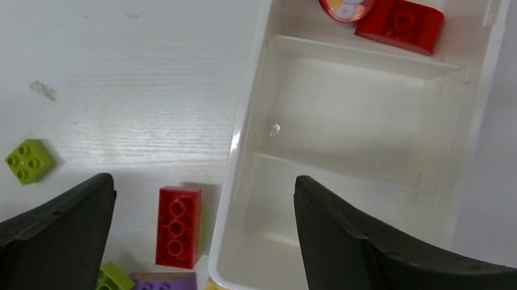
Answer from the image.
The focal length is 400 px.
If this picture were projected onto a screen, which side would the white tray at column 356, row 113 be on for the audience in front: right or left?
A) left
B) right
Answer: B)
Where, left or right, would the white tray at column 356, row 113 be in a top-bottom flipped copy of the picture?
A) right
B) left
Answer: A)
